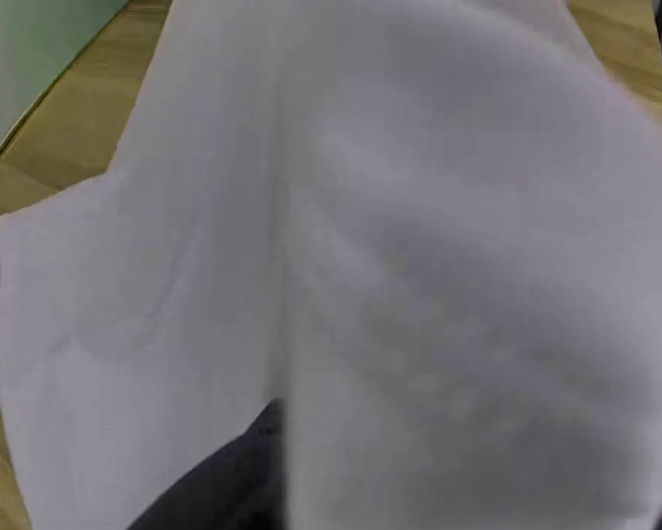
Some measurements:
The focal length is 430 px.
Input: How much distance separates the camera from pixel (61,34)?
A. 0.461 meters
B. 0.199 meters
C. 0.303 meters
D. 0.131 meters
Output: A
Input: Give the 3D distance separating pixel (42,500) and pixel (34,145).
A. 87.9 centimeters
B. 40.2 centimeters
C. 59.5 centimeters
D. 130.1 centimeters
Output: B
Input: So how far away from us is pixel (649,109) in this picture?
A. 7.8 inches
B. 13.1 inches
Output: B
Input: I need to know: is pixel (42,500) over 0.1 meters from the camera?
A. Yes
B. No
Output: A
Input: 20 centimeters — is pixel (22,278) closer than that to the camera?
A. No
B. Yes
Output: A
